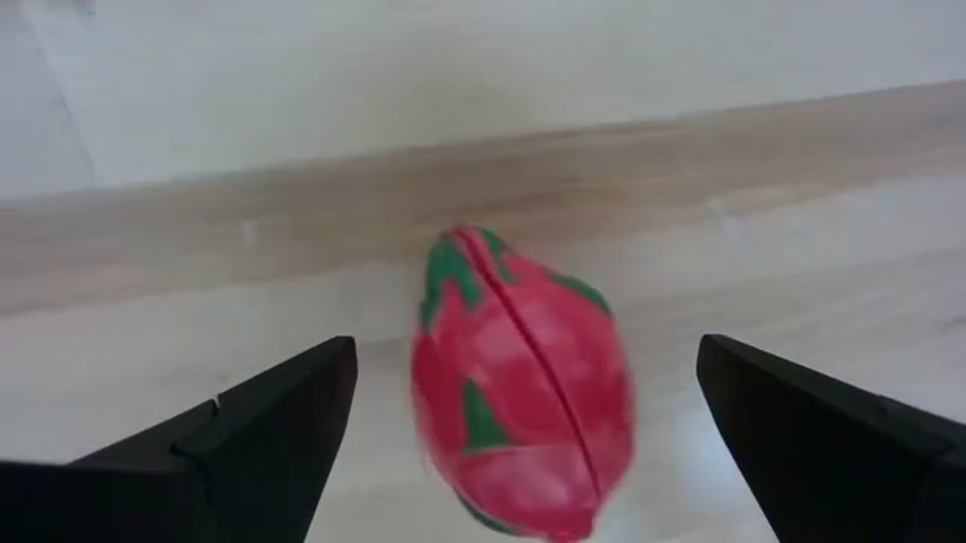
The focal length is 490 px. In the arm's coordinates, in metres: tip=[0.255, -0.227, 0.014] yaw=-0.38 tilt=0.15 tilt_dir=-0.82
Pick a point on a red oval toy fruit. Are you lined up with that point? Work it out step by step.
Red oval toy fruit: pixel (521, 377)
Going straight down, the gripper lands at: (532, 361)
Gap right in the image ~ -0.007 m
Gap up in the image ~ 0.012 m (measured in the arm's xy plane; from this camera angle, the point appears below the landing spot)
Image right, in the arm's axes = (cos(yaw), sin(yaw)) = (cos(-0.38), sin(-0.38)) = (0.929, -0.371)
Image up, in the arm's axes = (-sin(yaw), cos(yaw)) = (0.371, 0.929)
Move = gap right * image right + gap up * image up = -0.007 * (0.929, -0.371) + 0.012 * (0.371, 0.929) = (-0.002, 0.014) m
Goal = tip + move = (0.255, -0.227) + (-0.002, 0.014) = (0.253, -0.213) m
Length of the move = sqrt((-0.002)**2 + 0.014**2) = 0.014 m
Lined up (within 0.02 m)? 0.014 < 0.02, so yes
